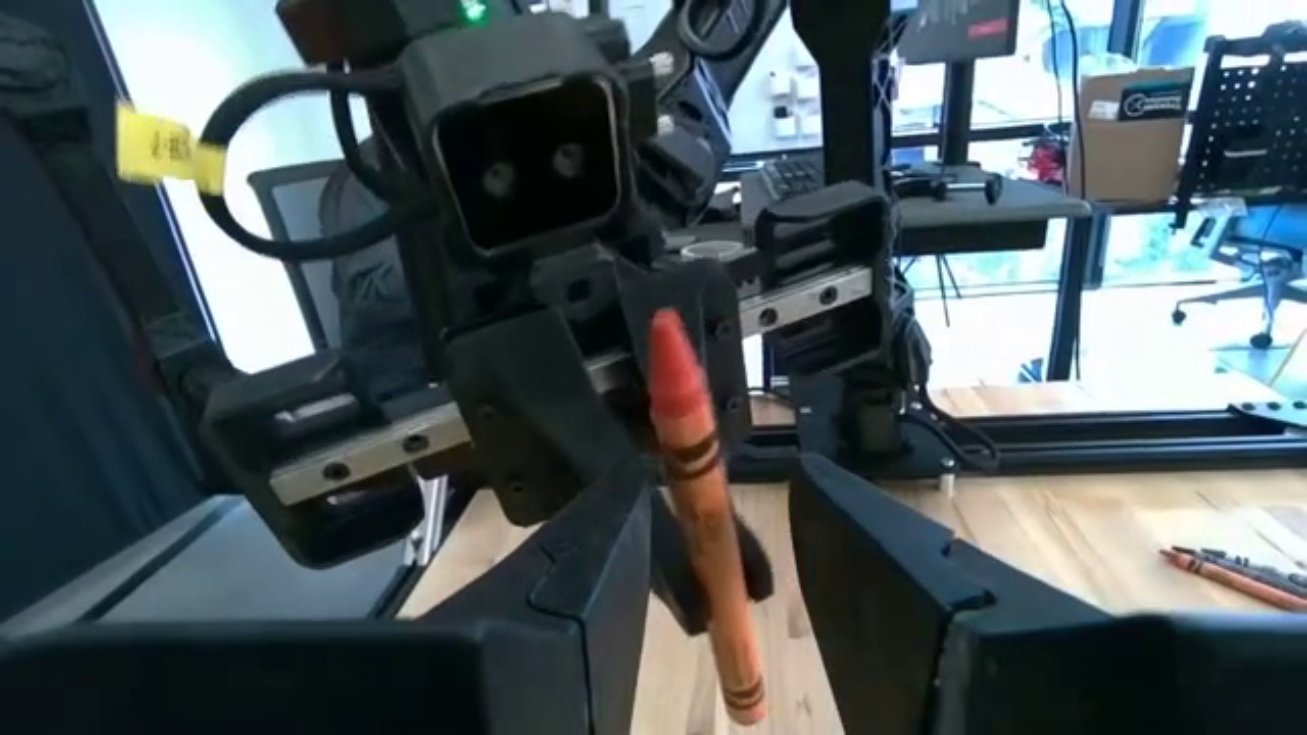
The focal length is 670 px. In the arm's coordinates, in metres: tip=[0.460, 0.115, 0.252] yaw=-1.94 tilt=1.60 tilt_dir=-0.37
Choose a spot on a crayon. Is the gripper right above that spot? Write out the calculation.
Crayon: pixel (691, 480)
Spot straight below the gripper: (735, 566)
Error right in the image: about -0.007 m
Error up in the image: about -0.008 m (measured parallel to the ground, though from here the point appears above the landing spot)
Image right, in the arm's axes = (cos(yaw), sin(yaw)) = (cos(-1.94), sin(-1.94)) = (-0.361, -0.933)
Image up, in the arm's axes = (-sin(yaw), cos(yaw)) = (0.933, -0.361)
Move = error right * image right + error up * image up = -0.007 * (-0.361, -0.933) + (-0.008) * (0.933, -0.361) = (-0.005, 0.009) m
Goal = tip + move = (0.460, 0.115) + (-0.005, 0.009) = (0.455, 0.124) m
Distance to move = sqrt((-0.005)^2 + 0.009^2) = 0.010 m
Lined up (within 0.02 m)? 0.010 < 0.02, so yes
